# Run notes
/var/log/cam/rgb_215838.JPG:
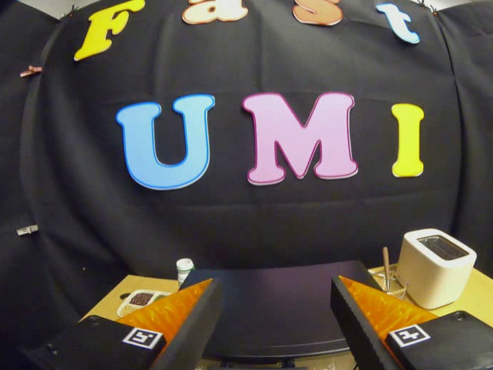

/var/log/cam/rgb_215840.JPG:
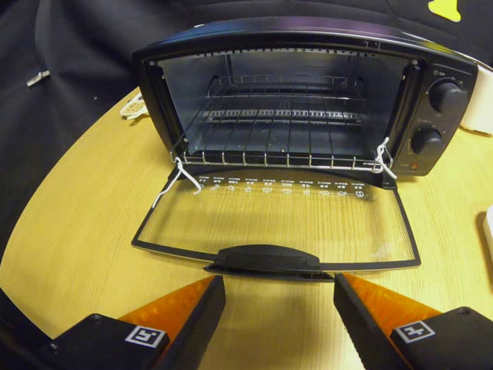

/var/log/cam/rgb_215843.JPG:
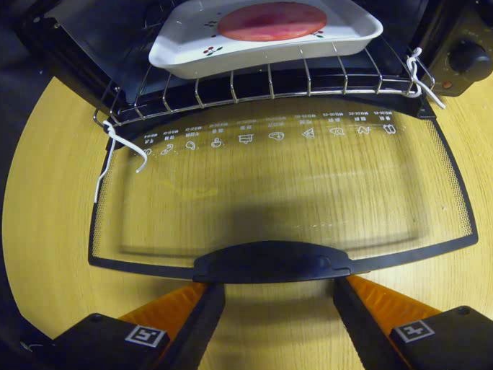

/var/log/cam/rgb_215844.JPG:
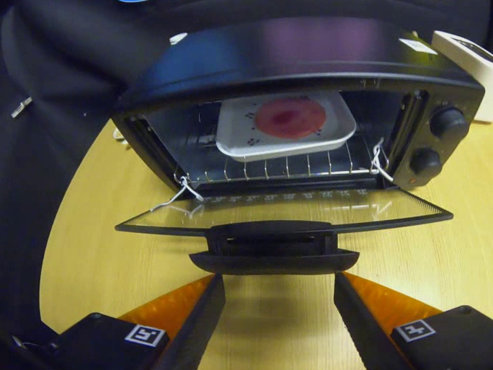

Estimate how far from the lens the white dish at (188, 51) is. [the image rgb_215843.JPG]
0.138 meters.
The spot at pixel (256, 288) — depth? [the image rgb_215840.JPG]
I'd say 0.197 meters.
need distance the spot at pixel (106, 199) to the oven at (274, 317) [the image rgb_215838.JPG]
Straight line: 0.708 meters.
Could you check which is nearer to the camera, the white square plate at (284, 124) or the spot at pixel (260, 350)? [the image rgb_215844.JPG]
The spot at pixel (260, 350) is nearer the lens.
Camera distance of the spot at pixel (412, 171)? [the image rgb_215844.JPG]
Maybe 0.203 meters.
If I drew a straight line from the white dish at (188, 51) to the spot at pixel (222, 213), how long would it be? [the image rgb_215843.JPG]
0.138 meters or so.
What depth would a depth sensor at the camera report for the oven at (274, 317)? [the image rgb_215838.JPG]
The depth is 0.269 meters.
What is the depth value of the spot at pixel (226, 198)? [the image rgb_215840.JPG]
Maybe 0.273 meters.
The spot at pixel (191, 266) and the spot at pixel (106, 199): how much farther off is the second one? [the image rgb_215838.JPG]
About 0.261 meters.
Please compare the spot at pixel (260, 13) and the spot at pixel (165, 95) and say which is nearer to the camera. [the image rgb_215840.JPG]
The closer one is the spot at pixel (165, 95).
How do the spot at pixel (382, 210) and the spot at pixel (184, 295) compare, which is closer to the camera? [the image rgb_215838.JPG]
That would be the spot at pixel (184, 295).
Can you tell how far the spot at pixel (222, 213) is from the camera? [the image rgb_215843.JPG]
Roughly 0.173 meters.
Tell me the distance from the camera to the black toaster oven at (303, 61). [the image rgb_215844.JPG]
The black toaster oven at (303, 61) sits about 0.151 meters away.
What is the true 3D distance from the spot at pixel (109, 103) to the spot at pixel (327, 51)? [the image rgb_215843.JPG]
The distance is about 0.160 meters.
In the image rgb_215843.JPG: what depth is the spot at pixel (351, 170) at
That's 0.166 meters.
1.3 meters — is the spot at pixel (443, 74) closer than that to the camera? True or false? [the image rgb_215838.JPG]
true
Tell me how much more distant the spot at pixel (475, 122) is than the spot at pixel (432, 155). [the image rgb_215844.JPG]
Roughly 0.107 meters farther from the camera.
